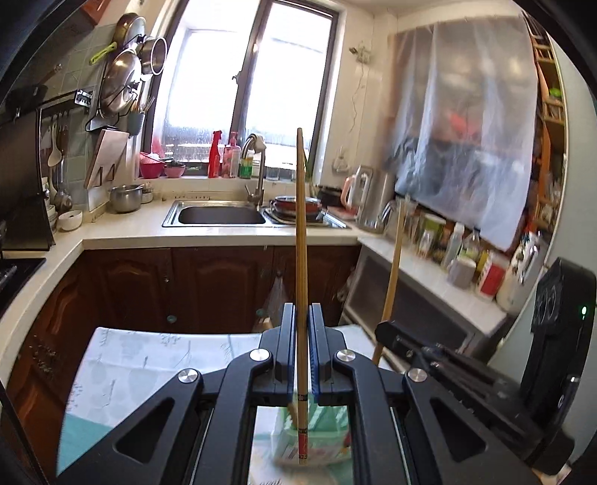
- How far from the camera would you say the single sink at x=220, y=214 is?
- 1094 millimetres
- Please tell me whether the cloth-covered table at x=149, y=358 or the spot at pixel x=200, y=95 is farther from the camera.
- the spot at pixel x=200, y=95
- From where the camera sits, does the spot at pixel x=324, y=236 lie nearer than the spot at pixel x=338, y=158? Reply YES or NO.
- YES
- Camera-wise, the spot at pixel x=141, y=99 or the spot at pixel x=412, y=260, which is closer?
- the spot at pixel x=412, y=260
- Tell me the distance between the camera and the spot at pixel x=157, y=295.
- 838 millimetres
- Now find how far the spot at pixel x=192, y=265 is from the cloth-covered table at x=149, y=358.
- 529 millimetres
